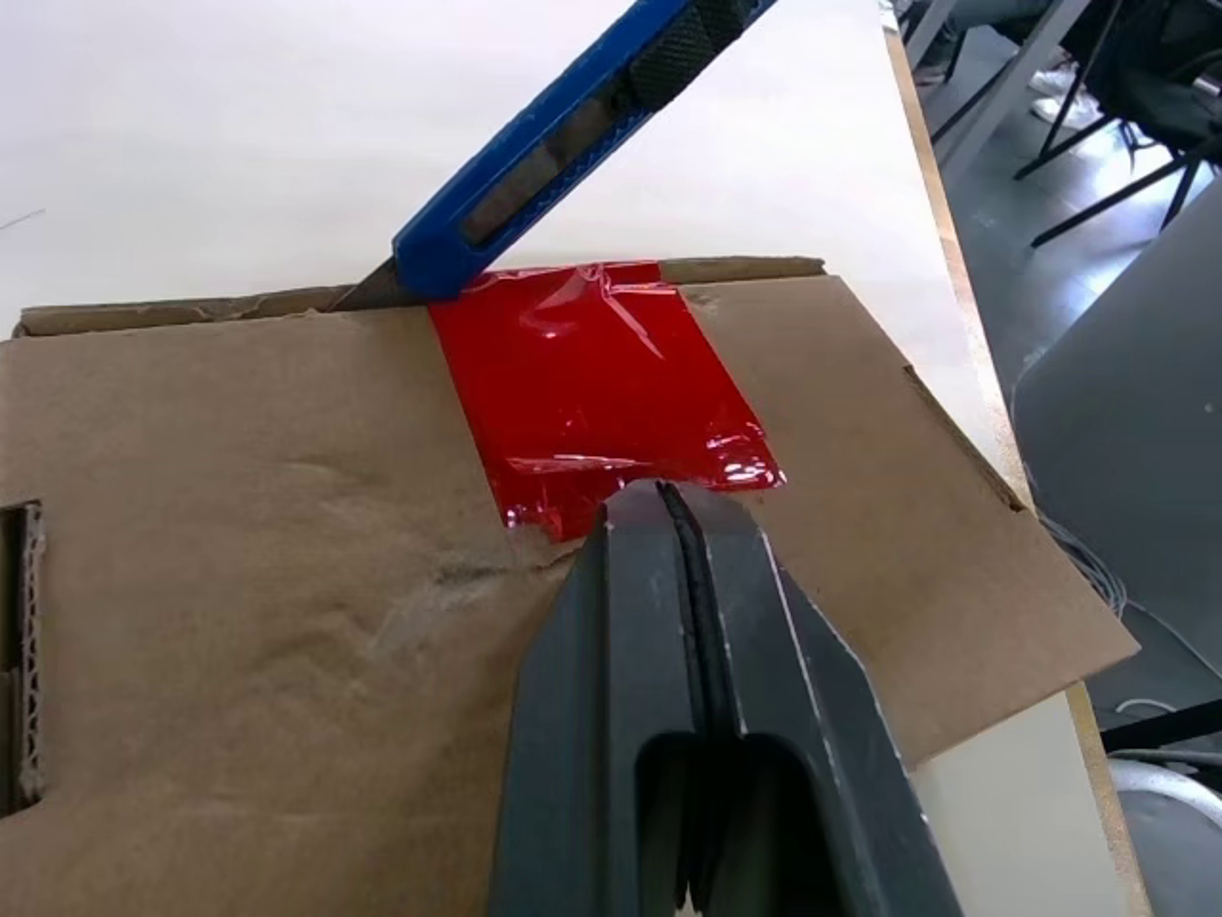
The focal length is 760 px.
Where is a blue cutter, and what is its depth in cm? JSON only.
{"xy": [642, 62], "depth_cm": 11.2}
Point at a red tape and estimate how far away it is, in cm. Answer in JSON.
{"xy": [592, 383], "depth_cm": 12.5}
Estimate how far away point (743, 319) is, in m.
0.149
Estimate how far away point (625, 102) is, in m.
0.117
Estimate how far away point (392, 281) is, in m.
0.128
